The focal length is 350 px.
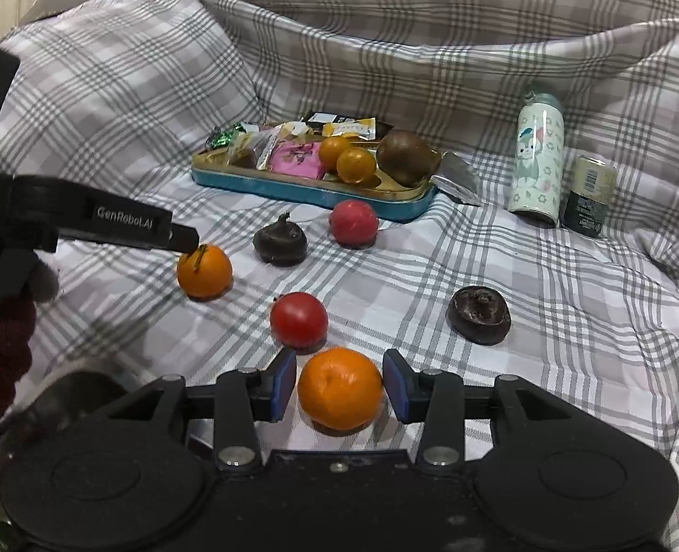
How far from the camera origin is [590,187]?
31.7 cm

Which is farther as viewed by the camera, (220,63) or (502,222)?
(220,63)

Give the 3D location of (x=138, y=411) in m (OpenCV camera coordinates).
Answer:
(-0.051, 0.034, 0.072)

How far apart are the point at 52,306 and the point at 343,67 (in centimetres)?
47.0

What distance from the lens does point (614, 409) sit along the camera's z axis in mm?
157

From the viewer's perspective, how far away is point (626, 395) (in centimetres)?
16.3

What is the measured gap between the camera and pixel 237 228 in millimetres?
312

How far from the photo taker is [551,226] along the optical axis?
348 mm

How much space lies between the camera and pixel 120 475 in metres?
0.04

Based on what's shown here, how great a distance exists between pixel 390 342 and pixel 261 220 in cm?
18.2

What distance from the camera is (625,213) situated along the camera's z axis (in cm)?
32.8

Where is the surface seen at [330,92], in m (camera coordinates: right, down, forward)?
(-0.015, -0.287, 0.492)

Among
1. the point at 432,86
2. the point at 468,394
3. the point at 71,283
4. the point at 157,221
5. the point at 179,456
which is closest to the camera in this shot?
the point at 179,456

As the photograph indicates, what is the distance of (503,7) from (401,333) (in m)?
0.43

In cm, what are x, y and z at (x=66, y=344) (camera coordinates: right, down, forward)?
(-19.4, 4.9, 18.8)

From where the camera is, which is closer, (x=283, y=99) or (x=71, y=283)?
(x=71, y=283)

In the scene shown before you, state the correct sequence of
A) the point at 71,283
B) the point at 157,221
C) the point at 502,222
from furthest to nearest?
the point at 502,222 > the point at 71,283 > the point at 157,221

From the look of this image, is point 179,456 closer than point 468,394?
Yes

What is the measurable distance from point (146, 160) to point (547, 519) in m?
0.50

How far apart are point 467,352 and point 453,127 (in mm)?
375

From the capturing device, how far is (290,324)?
19.4 centimetres

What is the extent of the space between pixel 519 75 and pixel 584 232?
0.21 meters

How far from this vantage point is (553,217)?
0.33 m
